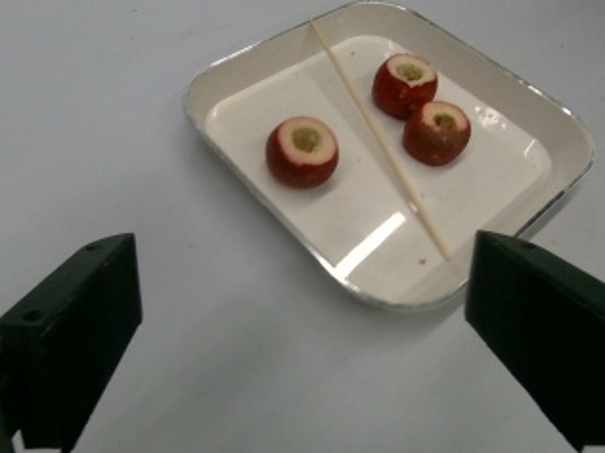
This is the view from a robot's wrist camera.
Prompt: For a two-finger grasp, how wide is the fruit at 301,142? Use mm. Digits only.
Response: 29

Prompt: Checking: how far is the fruit at 301,142 from my camera right now? Use mm. Digits only.
Response: 178

